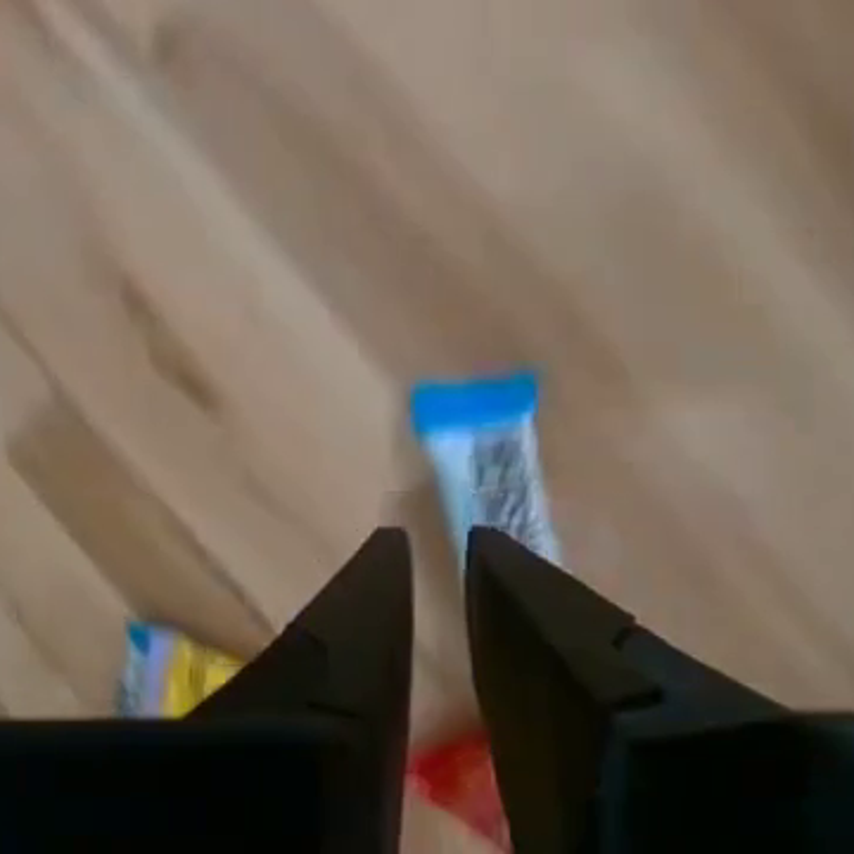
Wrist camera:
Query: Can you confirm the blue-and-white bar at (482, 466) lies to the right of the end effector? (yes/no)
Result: Yes
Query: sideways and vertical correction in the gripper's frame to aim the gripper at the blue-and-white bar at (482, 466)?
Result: 0.018 m to the right, 0.025 m down
